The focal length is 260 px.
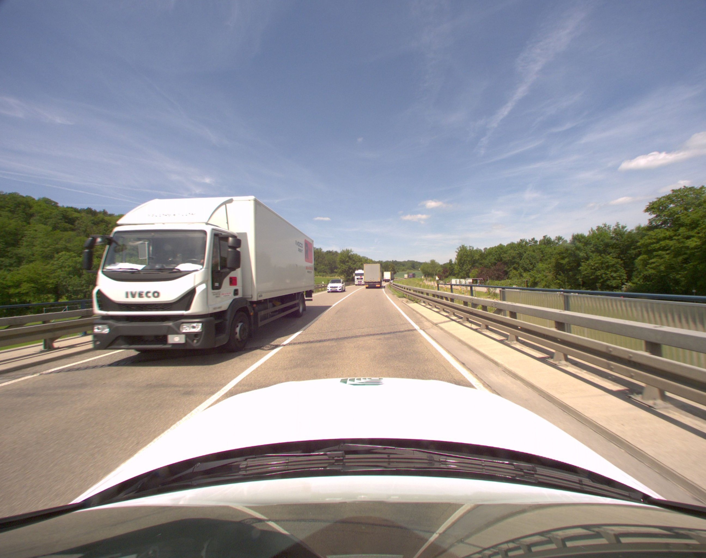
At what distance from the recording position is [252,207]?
7.48 m

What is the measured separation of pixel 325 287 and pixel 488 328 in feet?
108

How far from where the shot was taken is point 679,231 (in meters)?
34.3

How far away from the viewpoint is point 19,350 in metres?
5.92

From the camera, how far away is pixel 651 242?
38.5 m

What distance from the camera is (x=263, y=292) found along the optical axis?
289 inches

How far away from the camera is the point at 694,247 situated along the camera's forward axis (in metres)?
29.7

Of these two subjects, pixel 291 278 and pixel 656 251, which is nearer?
pixel 291 278

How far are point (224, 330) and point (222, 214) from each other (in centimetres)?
302

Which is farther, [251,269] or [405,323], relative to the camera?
[405,323]

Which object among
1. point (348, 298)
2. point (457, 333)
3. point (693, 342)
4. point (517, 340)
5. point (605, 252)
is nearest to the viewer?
point (693, 342)

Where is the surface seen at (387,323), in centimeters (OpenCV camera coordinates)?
(103, 157, 928)

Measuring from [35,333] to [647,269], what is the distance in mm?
63556

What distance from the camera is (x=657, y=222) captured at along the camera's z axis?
3891 cm

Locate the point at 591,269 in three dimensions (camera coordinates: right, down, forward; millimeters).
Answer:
(47177, -1701, 53459)

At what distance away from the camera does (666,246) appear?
3725 cm

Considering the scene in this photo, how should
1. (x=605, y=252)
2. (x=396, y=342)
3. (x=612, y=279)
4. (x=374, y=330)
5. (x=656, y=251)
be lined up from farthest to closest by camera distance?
(x=605, y=252) > (x=612, y=279) > (x=656, y=251) > (x=374, y=330) > (x=396, y=342)

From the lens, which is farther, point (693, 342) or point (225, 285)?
point (225, 285)

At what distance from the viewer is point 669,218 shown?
1493 inches

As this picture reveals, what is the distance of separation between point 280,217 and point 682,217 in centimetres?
5271

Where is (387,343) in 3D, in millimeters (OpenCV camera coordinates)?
(707, 1547, 6289)

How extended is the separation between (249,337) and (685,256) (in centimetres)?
4883

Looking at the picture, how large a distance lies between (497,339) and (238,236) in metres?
6.94
